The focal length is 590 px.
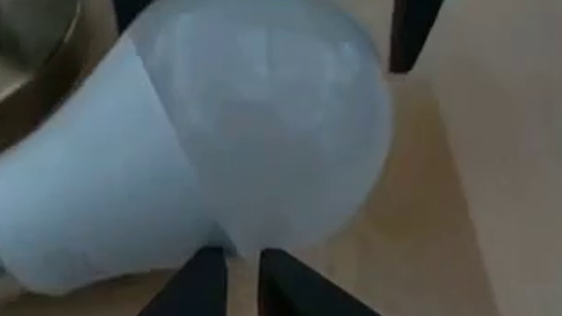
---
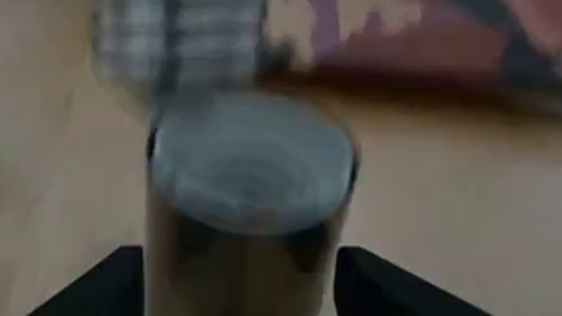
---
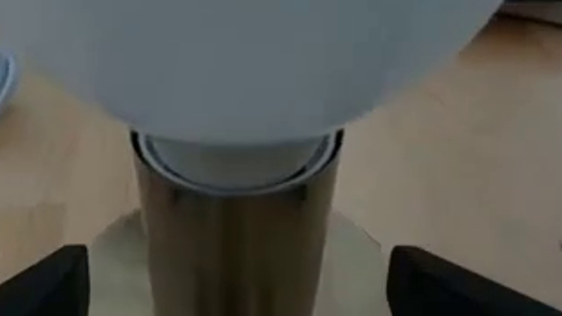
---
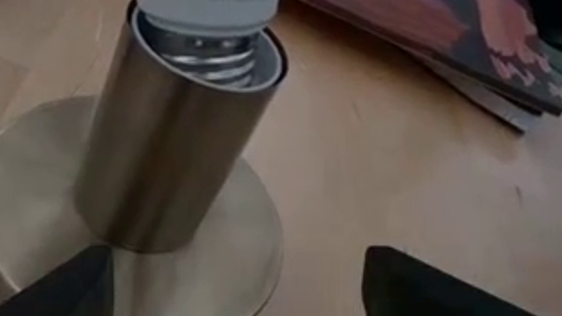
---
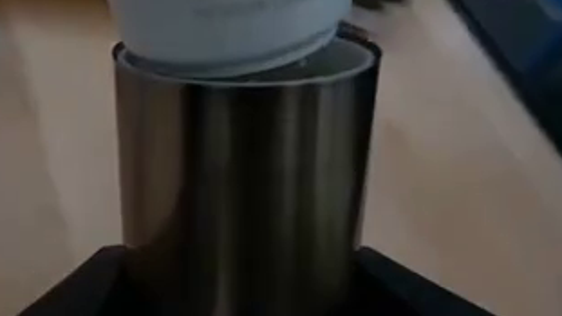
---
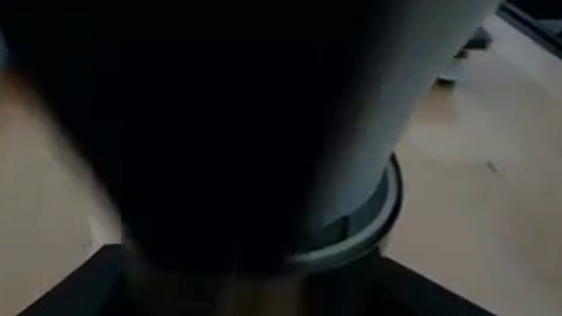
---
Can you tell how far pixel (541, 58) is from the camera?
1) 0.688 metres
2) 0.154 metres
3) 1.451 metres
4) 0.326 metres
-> 4) 0.326 metres
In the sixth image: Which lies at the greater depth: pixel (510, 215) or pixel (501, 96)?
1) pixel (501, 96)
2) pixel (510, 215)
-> 1) pixel (501, 96)
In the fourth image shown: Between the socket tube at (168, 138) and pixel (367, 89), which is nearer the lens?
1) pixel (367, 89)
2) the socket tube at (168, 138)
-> 2) the socket tube at (168, 138)
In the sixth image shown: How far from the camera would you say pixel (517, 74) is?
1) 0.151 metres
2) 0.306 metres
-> 2) 0.306 metres
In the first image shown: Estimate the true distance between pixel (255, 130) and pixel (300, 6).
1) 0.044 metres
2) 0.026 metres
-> 2) 0.026 metres
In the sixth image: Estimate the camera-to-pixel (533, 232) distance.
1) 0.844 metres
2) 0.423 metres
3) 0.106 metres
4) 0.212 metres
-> 4) 0.212 metres
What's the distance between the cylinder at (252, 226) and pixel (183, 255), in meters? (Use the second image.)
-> 0.016 metres.
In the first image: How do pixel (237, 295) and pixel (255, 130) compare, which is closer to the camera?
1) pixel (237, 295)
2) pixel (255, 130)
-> 2) pixel (255, 130)
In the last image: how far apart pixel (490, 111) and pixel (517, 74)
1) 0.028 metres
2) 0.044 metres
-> 2) 0.044 metres
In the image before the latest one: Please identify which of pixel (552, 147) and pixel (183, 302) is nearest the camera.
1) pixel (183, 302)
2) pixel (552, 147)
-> 1) pixel (183, 302)
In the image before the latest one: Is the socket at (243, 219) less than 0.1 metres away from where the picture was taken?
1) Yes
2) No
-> 1) Yes
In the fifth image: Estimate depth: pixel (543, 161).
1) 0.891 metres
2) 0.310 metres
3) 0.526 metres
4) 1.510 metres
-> 2) 0.310 metres
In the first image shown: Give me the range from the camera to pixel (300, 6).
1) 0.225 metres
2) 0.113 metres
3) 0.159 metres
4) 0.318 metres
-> 2) 0.113 metres
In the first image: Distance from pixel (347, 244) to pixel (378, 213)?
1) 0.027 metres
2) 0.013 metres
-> 2) 0.013 metres
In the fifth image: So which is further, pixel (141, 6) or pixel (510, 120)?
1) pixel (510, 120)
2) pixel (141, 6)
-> 1) pixel (510, 120)
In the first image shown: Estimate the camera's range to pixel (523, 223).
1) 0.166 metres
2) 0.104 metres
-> 1) 0.166 metres
